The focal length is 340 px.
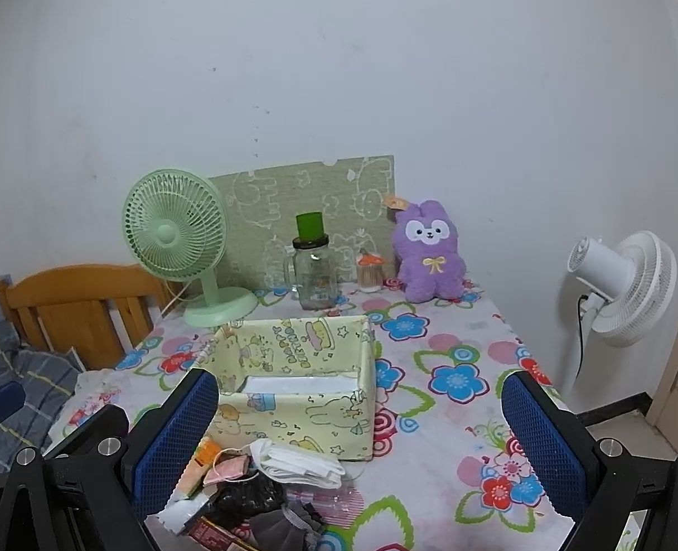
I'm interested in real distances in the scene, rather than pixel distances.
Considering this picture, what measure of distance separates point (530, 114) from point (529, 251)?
34.2cm

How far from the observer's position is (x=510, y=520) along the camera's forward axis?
0.22 metres

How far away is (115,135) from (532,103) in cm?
103.9

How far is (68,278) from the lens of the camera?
2.683 feet

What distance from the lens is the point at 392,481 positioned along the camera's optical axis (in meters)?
0.29

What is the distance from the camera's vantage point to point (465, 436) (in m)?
0.33

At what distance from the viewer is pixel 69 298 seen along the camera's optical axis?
33.12 inches

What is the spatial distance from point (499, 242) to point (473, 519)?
26.15 inches

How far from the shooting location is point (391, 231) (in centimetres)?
76.9

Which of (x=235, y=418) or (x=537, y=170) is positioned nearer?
(x=235, y=418)

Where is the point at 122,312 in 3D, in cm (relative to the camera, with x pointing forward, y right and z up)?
(84.6, -62.4, -10.4)

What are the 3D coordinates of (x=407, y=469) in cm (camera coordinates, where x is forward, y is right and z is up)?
(30.2, 6.6, -19.6)

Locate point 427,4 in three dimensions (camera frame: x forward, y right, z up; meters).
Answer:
(0.572, 0.188, 0.606)

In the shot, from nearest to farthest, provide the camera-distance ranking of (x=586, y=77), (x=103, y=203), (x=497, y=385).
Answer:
(x=497, y=385) < (x=586, y=77) < (x=103, y=203)

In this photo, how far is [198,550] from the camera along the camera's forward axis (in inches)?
8.68

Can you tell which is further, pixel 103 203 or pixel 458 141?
pixel 103 203

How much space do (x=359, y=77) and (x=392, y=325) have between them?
1.703 feet

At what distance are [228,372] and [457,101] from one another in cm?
68.9

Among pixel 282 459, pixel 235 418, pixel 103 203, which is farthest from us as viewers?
pixel 103 203

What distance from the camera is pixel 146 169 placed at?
2.410 feet

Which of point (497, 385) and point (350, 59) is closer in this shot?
point (497, 385)

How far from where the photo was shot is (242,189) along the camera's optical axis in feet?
2.46

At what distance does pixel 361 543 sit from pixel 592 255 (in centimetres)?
69.3
